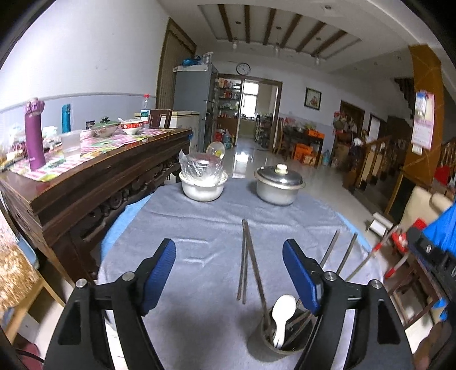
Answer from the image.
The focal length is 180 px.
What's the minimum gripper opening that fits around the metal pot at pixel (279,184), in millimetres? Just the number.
195

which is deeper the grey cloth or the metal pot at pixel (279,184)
metal pot

